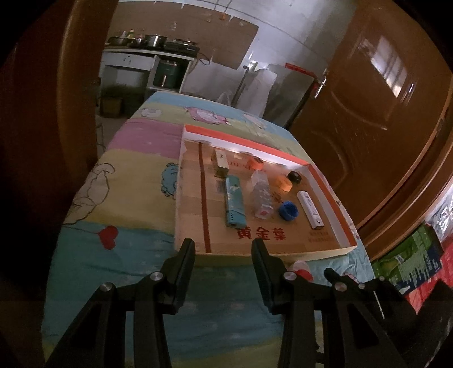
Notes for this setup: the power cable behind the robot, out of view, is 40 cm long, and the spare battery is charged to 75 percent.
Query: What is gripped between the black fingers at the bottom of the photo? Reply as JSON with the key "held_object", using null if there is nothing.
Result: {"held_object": null}
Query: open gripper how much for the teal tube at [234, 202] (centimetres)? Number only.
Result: 2.3
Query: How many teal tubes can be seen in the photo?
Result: There is one teal tube.
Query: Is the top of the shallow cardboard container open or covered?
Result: The top of the container is open.
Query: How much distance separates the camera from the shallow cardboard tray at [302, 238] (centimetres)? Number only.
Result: 24.0
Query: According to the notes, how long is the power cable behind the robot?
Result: The power cable is 40 cm long.
